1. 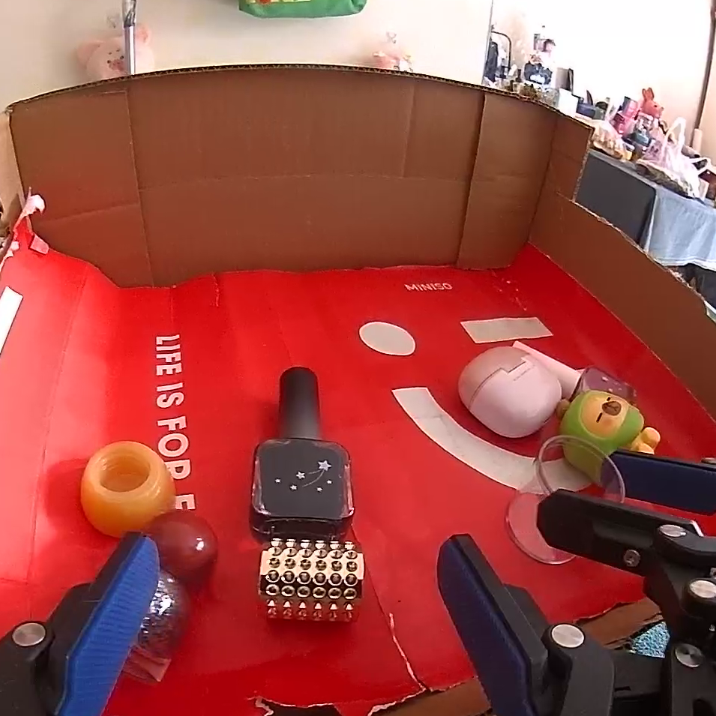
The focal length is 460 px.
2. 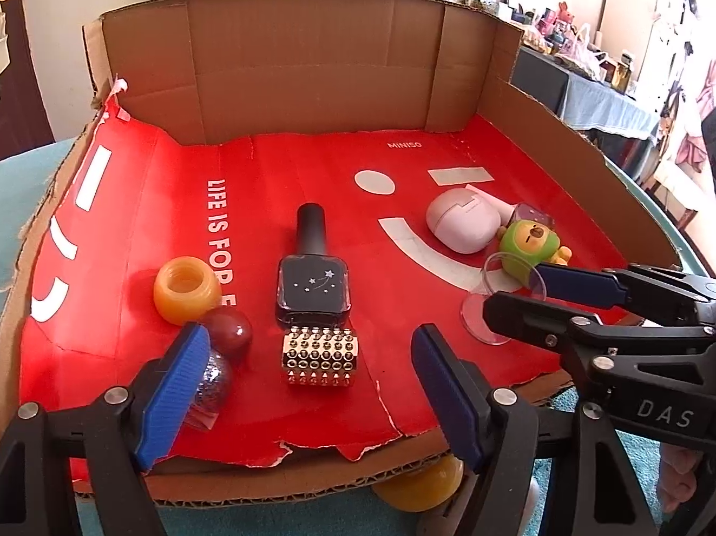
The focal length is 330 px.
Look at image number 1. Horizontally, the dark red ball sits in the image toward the left.
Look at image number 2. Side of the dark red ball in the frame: left.
